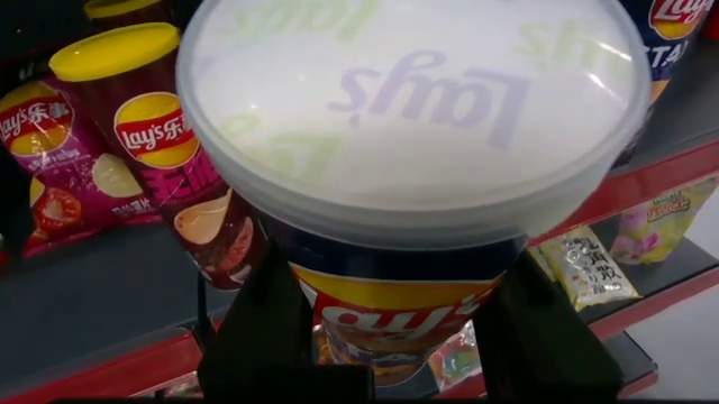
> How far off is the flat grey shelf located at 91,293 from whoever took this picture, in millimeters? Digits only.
350
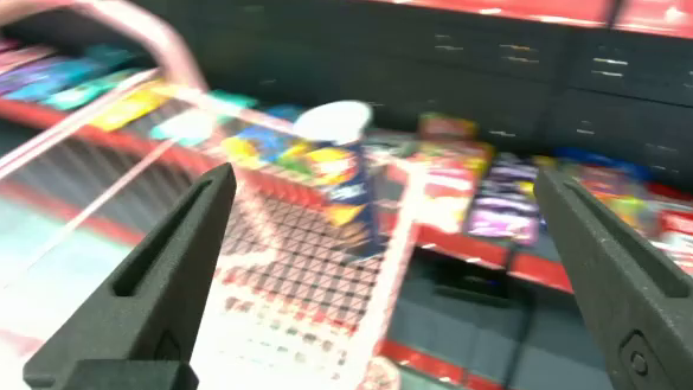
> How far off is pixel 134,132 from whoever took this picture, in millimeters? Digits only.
951
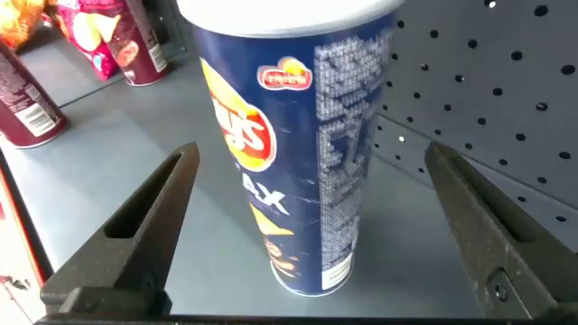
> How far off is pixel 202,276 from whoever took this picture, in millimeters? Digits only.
241
